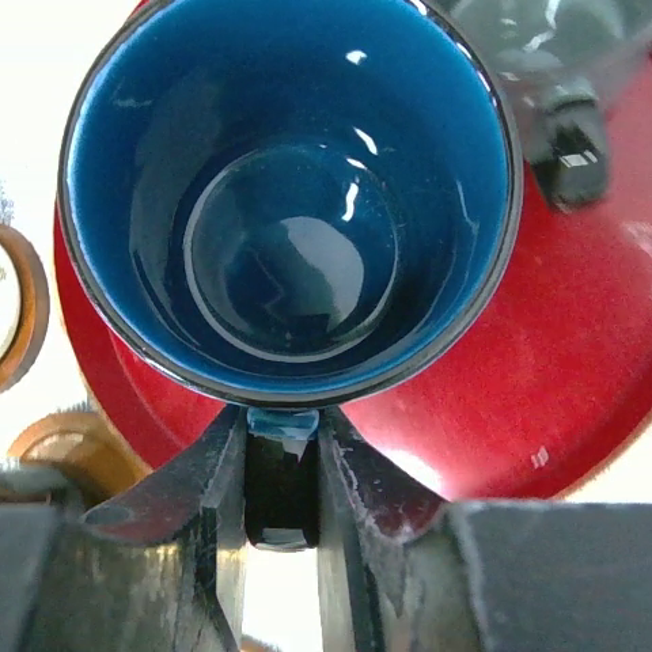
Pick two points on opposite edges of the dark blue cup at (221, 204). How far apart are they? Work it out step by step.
Physical size ≈ 8.8 cm
Edges: (59, 204), (519, 204)
Size in pixels = 519 - 59 = 460 px
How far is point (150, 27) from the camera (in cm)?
11.7
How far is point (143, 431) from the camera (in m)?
0.29
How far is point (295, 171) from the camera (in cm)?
16.4
